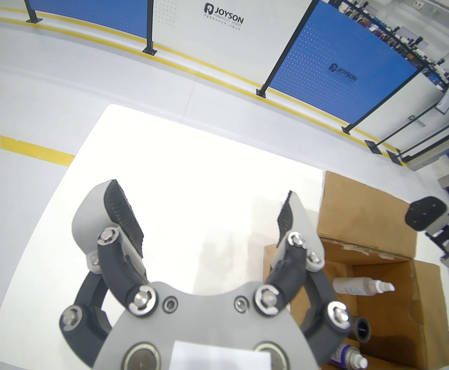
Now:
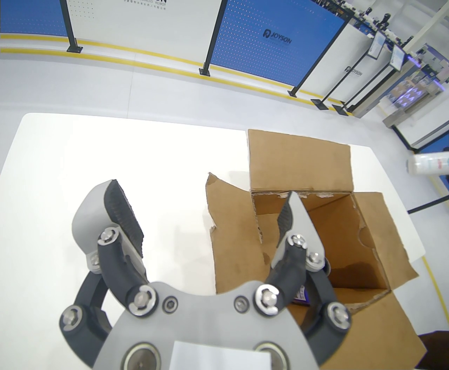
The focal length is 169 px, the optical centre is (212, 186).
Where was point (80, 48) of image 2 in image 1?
[155, 51]
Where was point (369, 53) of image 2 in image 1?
[437, 106]
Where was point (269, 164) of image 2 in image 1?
[339, 212]
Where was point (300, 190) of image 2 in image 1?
[364, 246]
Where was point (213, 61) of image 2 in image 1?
[272, 85]
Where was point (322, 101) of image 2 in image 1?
[376, 145]
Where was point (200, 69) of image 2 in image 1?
[257, 90]
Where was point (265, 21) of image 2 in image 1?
[334, 55]
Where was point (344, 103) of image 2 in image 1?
[400, 152]
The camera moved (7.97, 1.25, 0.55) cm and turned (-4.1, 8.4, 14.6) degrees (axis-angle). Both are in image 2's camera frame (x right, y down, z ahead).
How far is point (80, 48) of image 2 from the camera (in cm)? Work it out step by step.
Same point in image 1: (155, 51)
Lens distortion: too large to triangulate
Depth by eye ≈ 167.5 cm
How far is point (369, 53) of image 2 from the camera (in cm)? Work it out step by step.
Same point in image 1: (437, 106)
Lens distortion: too large to triangulate
Depth by eye ≈ 198.7 cm
